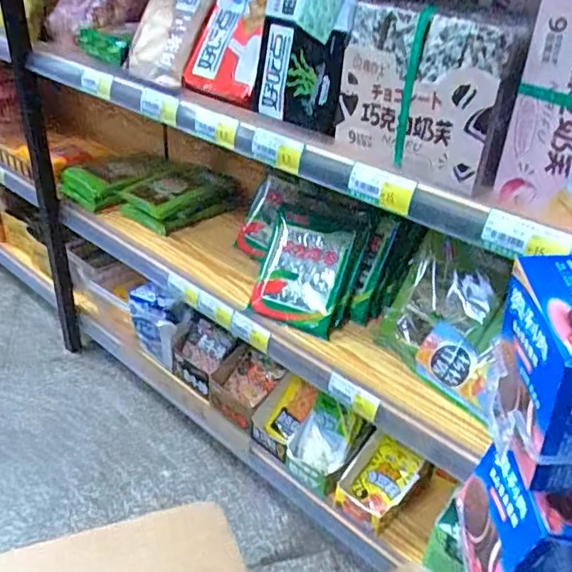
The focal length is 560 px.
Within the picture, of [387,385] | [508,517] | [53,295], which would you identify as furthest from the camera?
[53,295]

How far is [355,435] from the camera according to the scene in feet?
2.968

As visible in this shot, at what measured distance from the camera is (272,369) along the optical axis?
1.048 metres

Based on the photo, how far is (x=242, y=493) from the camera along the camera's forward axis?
104.6cm

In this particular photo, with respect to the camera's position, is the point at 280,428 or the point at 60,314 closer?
the point at 280,428

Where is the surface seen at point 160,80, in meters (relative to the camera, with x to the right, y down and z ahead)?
(-0.186, -0.304, 0.829)

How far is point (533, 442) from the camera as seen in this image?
31.6cm

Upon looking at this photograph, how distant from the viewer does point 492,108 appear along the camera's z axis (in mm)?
526

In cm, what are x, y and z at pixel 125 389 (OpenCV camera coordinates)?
(-34.9, 22.5, 121.7)

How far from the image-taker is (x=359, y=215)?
870mm

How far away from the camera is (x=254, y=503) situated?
3.379 ft

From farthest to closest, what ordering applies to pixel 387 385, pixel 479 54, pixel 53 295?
1. pixel 53 295
2. pixel 387 385
3. pixel 479 54

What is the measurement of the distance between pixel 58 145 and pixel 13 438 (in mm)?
626

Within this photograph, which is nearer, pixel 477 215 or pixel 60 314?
pixel 477 215

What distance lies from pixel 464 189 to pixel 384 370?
1.072ft

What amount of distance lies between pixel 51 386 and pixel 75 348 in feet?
0.441

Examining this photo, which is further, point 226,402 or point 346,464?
point 226,402

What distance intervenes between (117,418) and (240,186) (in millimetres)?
542

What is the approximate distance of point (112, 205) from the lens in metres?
1.088

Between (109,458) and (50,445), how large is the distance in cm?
11.9

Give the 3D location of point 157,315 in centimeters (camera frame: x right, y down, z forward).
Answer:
(-24.5, 5.6, 107.0)

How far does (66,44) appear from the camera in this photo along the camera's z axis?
974 millimetres

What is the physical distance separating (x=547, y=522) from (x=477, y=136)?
0.350 meters
